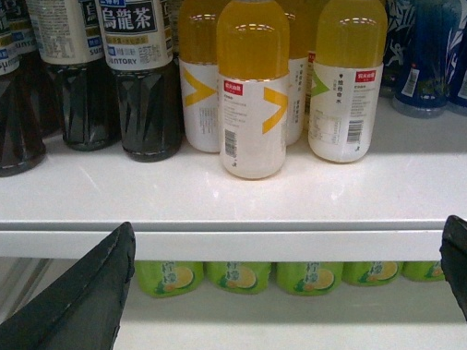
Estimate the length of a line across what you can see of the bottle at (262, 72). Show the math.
Actual size ≈ 5.8 cm
Edge pixels: (220, 72), (287, 72)
Size in the image = 287 - 220 = 67 px
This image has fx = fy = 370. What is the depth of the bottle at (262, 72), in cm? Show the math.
Depth = focal length · actual size / size in the image = 370 · 5.8 / 67 = 32.0 cm
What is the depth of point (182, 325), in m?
0.512
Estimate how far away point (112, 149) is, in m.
0.409
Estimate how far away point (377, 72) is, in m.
0.345
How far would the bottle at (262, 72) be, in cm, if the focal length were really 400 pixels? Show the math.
Depth = focal length · actual size / size in the image = 400 · 5.8 / 67 = 34.6 cm
